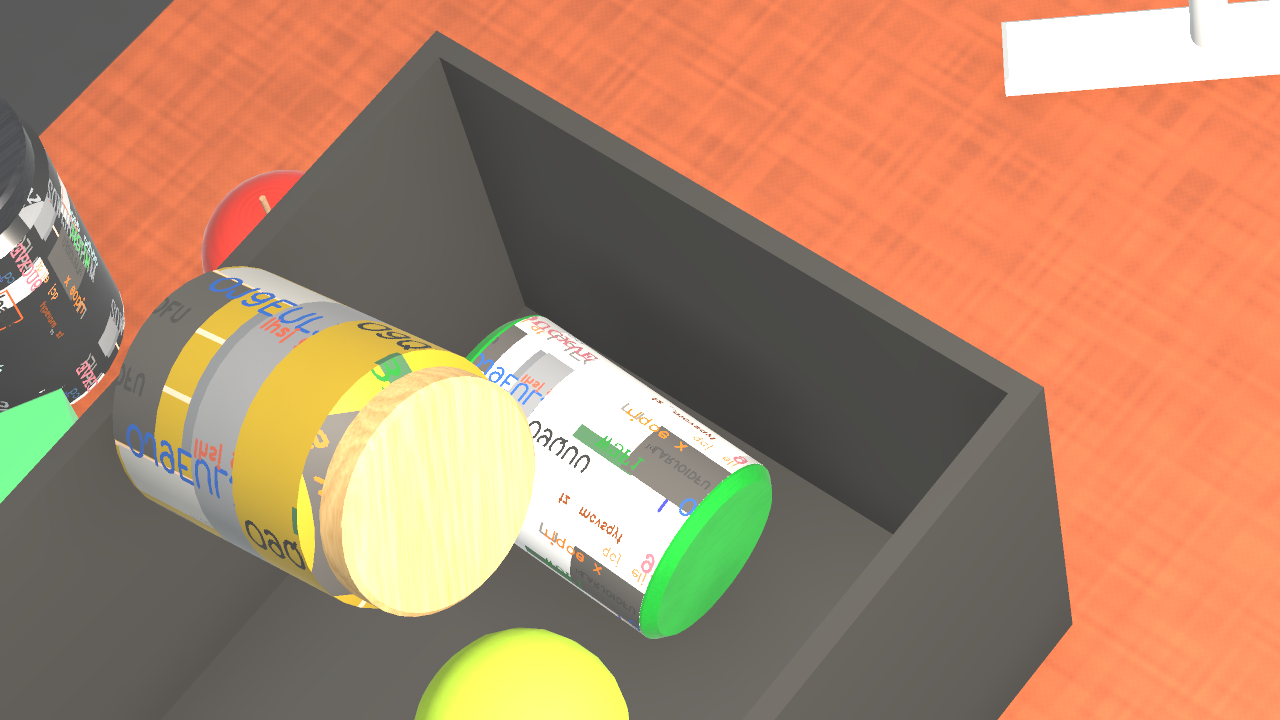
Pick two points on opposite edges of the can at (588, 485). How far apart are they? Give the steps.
Actual size ≈ 7.2 cm
Edges: (538, 559), (652, 391)
Size in pixels = √((652 − 538)² + (559 − 391)²) = 203 px
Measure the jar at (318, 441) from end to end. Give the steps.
Actual size ≈ 14.3 cm
Edges: (126, 356), (519, 531)
Size in pixels = √((519 − 126)² + (531 − 356)²) = 430 px
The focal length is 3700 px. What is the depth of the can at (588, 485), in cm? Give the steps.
Distance = focal length × actual size / size in pixels = 3700 × 7.2 / 203 = 131.2 cm
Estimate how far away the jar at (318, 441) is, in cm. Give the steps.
Distance = focal length × actual size / size in pixels = 3700 × 14.3 / 430 = 123.0 cm
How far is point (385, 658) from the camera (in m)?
1.359
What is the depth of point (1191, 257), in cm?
139.7
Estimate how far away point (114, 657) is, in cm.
131.2
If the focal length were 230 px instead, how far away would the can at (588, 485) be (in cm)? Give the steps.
Distance = focal length × actual size / size in pixels = 230 × 7.2 / 203 = 8.2 cm
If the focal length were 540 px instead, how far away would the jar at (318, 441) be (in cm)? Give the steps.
Distance = focal length × actual size / size in pixels = 540 × 14.3 / 430 = 18.0 cm
